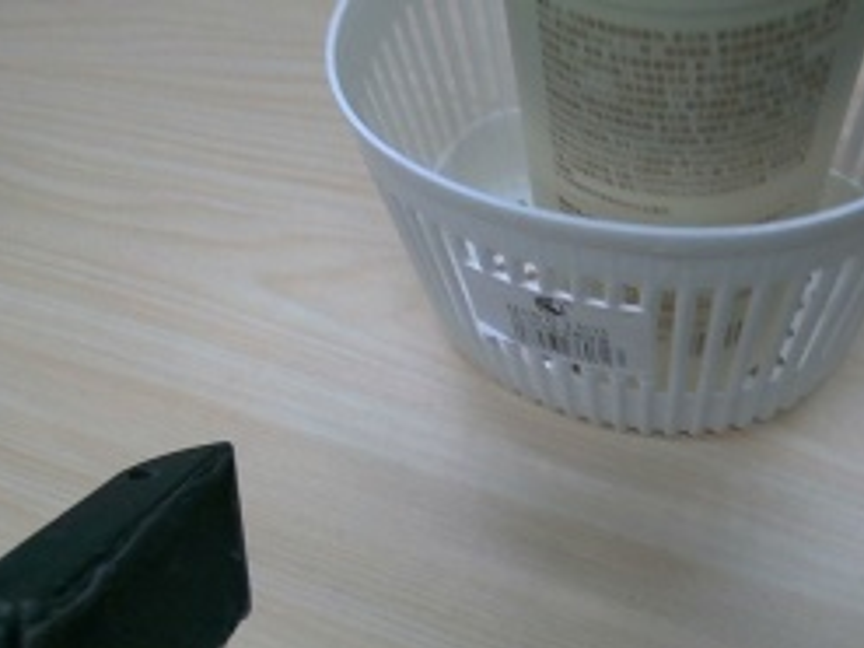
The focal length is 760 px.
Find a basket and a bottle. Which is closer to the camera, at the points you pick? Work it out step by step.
Basket: at (638, 334), depth: about 19.3 cm
Bottle: at (694, 106), depth: about 16.1 cm
Depths: 16.1 < 19.3
Closer to the camera: bottle
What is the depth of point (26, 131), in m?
0.350
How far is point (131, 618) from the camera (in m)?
0.067
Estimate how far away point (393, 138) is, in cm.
23.3
